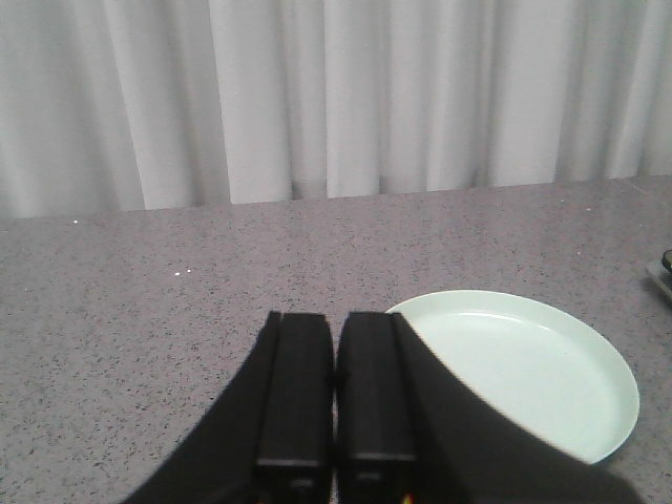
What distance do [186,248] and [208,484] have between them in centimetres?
54.5

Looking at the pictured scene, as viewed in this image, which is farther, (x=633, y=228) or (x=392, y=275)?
(x=633, y=228)

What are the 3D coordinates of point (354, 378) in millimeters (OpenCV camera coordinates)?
(3, 26, 91)

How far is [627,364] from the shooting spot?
13.73 inches

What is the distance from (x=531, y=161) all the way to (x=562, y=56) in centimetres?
13.8

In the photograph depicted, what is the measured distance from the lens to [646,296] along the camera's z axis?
459mm

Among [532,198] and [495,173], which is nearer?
[532,198]

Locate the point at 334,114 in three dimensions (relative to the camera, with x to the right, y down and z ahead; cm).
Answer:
(-0.3, -14.5, 65.8)

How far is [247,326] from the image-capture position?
44.6 centimetres

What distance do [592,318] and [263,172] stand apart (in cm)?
43.0

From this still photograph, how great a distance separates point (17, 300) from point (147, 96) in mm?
277

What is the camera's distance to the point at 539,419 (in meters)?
0.335

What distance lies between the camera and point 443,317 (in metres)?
0.432

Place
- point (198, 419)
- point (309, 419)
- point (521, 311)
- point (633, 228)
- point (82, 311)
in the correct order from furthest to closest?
point (633, 228), point (82, 311), point (521, 311), point (198, 419), point (309, 419)

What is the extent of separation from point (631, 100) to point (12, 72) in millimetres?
778

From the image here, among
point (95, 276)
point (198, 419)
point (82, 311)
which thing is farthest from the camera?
point (95, 276)

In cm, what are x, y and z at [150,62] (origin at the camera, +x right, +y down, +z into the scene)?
(-22.3, -19.9, 62.0)

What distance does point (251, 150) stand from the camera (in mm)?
673

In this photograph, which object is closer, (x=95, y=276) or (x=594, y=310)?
(x=594, y=310)

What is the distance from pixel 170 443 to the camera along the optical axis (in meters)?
0.335

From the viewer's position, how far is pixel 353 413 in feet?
0.271

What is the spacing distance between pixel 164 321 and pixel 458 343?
254 millimetres

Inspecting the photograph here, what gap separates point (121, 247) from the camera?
23.42 inches
